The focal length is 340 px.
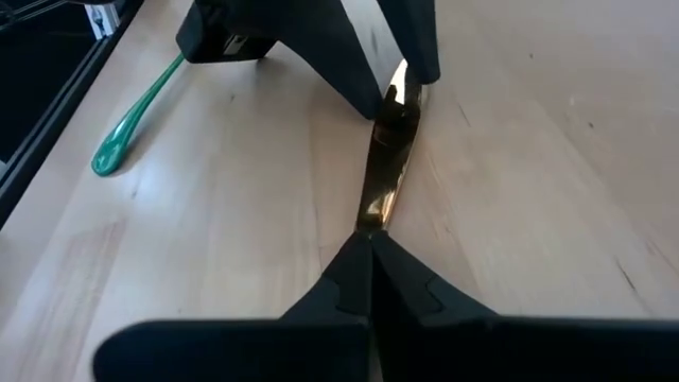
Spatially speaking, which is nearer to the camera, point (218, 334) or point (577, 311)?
point (218, 334)

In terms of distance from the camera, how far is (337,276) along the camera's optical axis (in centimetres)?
7.3

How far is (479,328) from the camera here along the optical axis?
4.2cm

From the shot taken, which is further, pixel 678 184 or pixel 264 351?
pixel 678 184

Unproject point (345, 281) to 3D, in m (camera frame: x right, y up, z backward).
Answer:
(0.001, -0.018, -0.071)

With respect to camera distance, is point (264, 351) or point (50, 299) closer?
point (264, 351)

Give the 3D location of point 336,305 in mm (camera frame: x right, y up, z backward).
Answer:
(0, -20, -61)

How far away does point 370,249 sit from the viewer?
0.289ft

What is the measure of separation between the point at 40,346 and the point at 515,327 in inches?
5.48

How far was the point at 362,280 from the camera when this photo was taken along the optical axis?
0.235ft

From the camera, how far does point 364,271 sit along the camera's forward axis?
0.251ft

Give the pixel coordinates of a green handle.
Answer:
(133, 110)

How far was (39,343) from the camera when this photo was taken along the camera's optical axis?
0.109 metres

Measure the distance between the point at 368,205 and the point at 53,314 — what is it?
112 mm

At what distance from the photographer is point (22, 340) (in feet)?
0.366

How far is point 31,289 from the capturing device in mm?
124

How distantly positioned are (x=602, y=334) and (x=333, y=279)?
1.83 inches

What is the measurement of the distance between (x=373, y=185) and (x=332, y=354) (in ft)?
0.270
